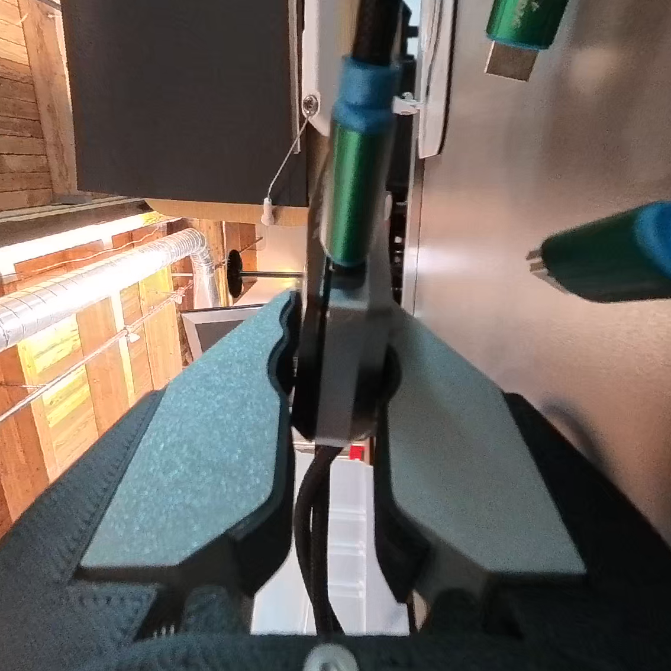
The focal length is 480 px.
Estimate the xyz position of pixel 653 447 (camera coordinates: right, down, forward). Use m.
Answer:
(0.061, 0.021, 0.091)

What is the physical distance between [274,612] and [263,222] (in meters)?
0.258

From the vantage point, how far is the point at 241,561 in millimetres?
69

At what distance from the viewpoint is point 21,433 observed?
3377 millimetres

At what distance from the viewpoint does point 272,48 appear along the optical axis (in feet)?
1.032

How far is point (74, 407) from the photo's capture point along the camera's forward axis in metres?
4.404

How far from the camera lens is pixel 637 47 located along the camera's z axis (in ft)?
0.335

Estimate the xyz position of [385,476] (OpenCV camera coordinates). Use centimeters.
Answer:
(0.8, 2.3, 7.6)

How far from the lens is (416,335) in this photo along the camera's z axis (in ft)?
0.366

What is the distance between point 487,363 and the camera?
0.212 metres

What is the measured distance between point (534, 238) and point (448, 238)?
6.59 inches

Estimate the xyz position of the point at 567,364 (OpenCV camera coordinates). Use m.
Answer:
(0.064, 0.008, 0.131)

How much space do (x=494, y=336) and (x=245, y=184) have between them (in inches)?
9.25

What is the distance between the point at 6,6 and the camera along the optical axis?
11.474 feet

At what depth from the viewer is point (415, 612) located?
213 mm
